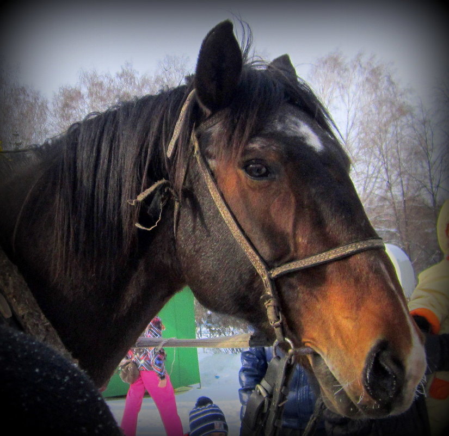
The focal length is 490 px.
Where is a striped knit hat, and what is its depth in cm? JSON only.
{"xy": [206, 418], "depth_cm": 240.8}
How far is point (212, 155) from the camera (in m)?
1.358
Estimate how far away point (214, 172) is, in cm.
134.8
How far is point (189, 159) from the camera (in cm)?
137.4
